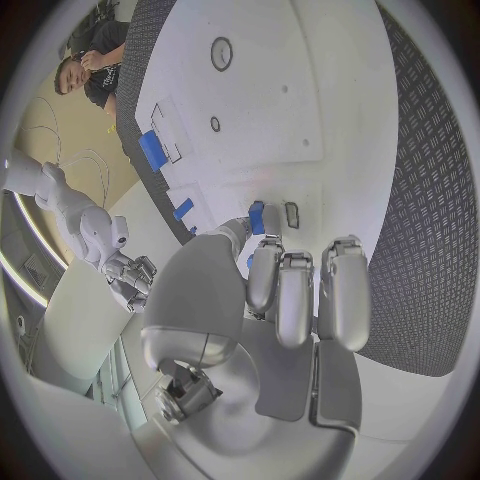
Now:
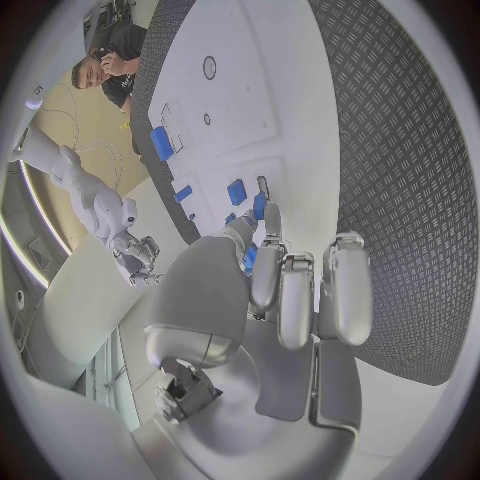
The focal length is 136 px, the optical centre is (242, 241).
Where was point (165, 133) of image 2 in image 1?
[157, 139]
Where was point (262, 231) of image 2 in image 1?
hidden
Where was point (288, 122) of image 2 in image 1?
[338, 144]
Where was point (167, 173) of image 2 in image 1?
[162, 184]
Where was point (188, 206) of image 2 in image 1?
[189, 220]
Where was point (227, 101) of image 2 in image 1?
[249, 102]
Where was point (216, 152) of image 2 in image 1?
[228, 167]
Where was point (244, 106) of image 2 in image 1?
[277, 113]
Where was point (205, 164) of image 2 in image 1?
[211, 178]
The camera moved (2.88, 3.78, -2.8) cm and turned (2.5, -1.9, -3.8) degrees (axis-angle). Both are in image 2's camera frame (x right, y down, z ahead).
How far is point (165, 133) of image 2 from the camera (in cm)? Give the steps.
Same point in image 1: (157, 139)
Lens distortion: too large to triangulate
Depth by eye ~ 22.9 cm
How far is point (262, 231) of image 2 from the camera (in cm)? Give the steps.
Same point in image 1: hidden, so can't triangulate
Depth by eye ~ 20.0 cm
